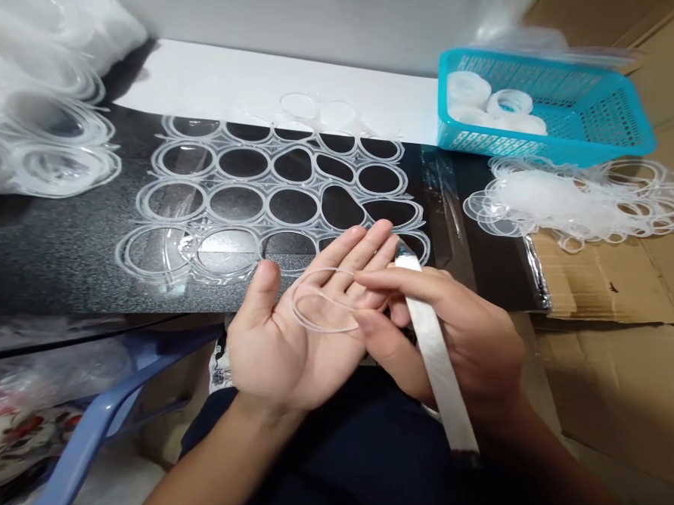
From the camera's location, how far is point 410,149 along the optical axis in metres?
0.324

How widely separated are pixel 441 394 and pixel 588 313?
280mm

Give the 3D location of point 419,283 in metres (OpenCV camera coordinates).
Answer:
(0.038, 0.019, 0.107)

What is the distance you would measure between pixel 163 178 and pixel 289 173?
0.136 m

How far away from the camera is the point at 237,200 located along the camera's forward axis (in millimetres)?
274

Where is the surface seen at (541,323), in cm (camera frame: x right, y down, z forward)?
(37.1, 17.1, 40.4)

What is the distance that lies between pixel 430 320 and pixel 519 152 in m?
0.356

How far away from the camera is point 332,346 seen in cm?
16.8

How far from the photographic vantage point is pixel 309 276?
0.174 m

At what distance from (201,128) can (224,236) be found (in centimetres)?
19.0

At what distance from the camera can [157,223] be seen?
259mm

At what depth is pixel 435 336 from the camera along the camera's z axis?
0.389 feet

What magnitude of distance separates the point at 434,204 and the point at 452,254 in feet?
0.288

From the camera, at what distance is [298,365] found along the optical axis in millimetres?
153

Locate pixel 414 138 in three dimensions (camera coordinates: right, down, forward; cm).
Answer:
(11.2, -22.0, 32.8)

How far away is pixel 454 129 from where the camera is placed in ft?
0.914

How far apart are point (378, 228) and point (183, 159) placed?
0.266m

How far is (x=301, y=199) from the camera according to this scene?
281 mm
